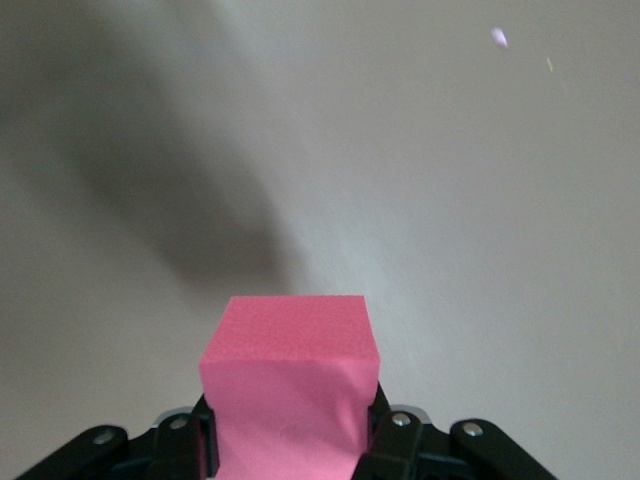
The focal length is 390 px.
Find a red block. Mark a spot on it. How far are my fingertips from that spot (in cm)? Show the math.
Where the fingertips would meet: pixel (296, 382), depth ≈ 16.4 cm
Red block: pixel (290, 364), depth ≈ 12.2 cm
Ahead = object depth − fingertip depth = 12.2 − 16.4 = -4.2 cm
Right of the fingertips ≈ 0.1 cm
Down from the fingertips ≈ -2.1 cm
Total distance = √(ahead² + right² + down²) = √((-4.2)² + 0.1² + (-2.1)²) = 4.7 cm
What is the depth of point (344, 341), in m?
0.133
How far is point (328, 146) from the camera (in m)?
0.286
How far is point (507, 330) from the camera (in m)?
0.317
